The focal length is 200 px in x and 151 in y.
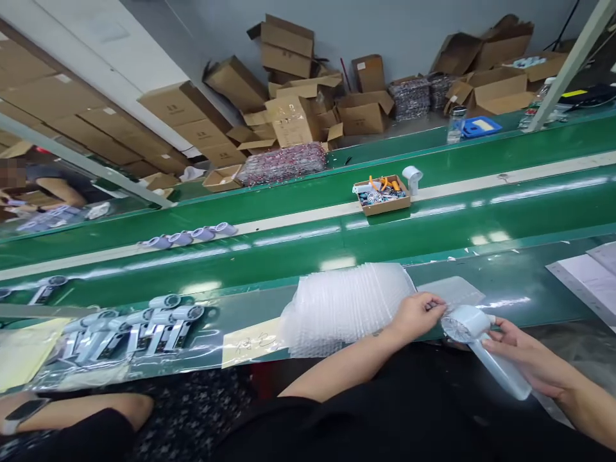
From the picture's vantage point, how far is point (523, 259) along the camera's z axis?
0.45 meters

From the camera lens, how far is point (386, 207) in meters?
0.72

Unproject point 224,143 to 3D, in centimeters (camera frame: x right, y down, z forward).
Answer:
(-100.8, -148.8, 299.1)

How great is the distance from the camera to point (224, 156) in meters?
3.20

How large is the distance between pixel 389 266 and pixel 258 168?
996mm

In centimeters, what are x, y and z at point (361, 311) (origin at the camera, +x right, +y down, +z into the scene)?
(13.1, 26.6, 48.7)

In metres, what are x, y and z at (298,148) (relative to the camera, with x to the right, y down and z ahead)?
(-0.045, -0.623, 1.206)

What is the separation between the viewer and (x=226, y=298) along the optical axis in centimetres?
81.3

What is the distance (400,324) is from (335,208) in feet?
2.30

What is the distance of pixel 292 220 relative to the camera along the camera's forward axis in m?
0.94

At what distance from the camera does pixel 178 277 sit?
3.694 ft

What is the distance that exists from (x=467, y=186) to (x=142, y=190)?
1.65 metres

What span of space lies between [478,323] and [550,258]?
47.5cm

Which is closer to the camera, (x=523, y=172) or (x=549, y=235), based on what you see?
(x=549, y=235)

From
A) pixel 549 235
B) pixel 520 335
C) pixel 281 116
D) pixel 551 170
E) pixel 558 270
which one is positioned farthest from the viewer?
pixel 281 116

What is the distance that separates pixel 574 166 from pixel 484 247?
60.7 centimetres

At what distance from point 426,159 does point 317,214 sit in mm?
771

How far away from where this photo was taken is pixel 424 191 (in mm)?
751

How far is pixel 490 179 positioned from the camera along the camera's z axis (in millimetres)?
657

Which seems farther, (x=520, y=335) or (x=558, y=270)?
(x=558, y=270)

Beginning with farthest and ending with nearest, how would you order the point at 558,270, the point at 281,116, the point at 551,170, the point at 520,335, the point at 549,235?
the point at 281,116
the point at 551,170
the point at 549,235
the point at 558,270
the point at 520,335

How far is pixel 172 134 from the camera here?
3155mm

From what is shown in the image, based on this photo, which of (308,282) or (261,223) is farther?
(261,223)
